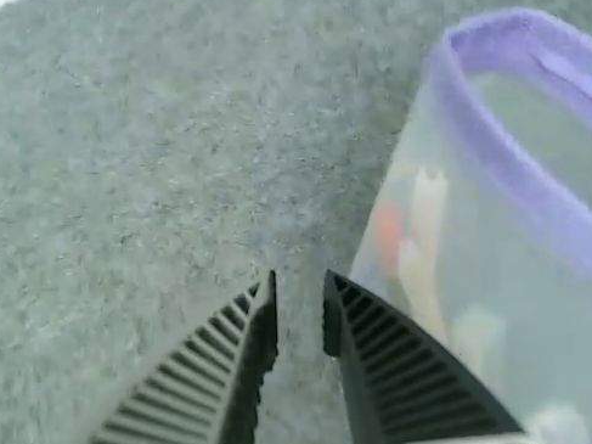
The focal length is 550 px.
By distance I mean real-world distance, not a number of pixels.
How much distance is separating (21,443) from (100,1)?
0.985ft

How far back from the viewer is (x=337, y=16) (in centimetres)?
38.4

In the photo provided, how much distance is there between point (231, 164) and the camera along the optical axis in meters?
0.35

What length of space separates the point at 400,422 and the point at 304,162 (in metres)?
0.27

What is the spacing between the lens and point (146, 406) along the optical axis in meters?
0.09

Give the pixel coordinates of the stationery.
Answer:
[427,226]

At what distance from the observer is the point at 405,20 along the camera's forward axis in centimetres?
37.6

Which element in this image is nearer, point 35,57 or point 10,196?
point 10,196

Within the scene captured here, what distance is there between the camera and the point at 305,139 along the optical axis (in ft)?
1.15

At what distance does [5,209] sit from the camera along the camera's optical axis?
0.36 meters

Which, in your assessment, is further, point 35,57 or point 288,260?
point 35,57

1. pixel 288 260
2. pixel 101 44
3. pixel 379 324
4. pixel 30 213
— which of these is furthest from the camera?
pixel 101 44

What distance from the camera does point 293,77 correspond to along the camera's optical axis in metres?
0.37

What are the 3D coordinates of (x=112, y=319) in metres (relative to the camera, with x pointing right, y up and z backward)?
(-0.105, -0.055, -0.323)

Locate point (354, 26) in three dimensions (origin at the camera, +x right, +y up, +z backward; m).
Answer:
(0.041, 0.137, -0.379)

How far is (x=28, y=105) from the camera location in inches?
15.08

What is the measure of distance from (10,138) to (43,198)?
5.5 centimetres

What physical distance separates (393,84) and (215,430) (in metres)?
0.31
